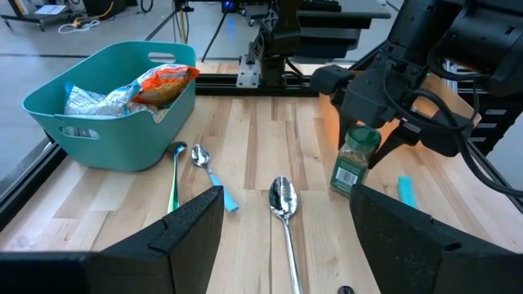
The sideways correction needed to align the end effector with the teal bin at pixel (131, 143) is 20.2 cm to the left.
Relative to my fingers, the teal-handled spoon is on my left.
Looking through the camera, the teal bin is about 38.2 cm away.
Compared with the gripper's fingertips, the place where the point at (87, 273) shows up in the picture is lower.
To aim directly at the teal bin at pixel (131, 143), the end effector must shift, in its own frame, down.
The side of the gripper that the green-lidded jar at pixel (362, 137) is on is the right.
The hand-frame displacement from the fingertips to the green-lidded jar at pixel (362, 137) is 11.5 cm to the right, 4.6 cm down and 22.7 cm forward.
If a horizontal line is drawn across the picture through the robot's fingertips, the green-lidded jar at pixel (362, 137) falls above it.
